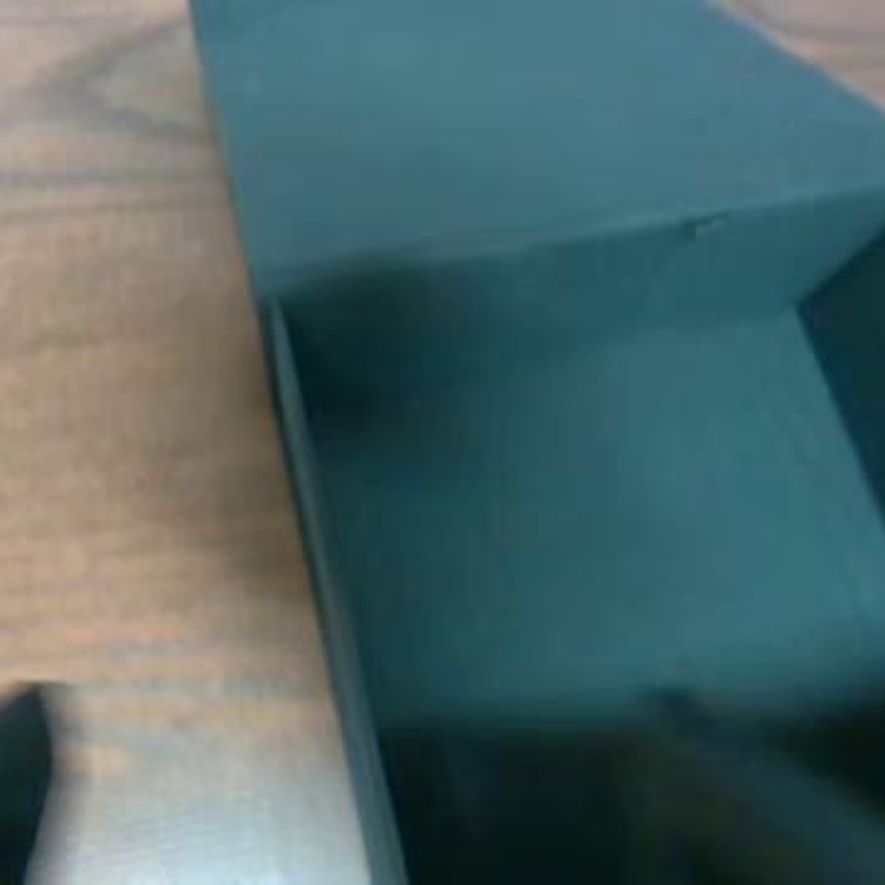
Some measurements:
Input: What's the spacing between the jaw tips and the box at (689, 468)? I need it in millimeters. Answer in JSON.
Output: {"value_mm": 218}
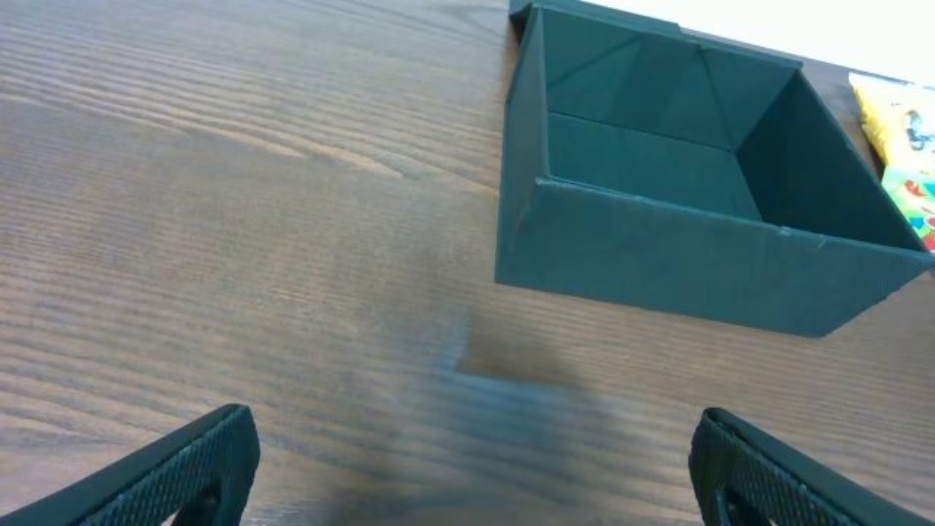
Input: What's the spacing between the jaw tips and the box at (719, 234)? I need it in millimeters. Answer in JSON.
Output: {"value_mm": 180}
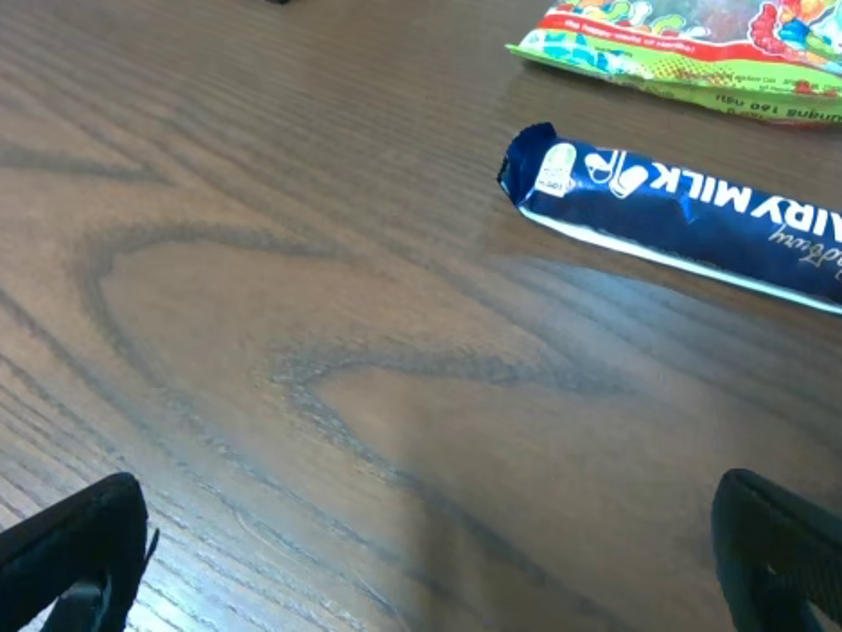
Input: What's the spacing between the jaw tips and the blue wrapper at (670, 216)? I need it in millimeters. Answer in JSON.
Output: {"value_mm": 140}
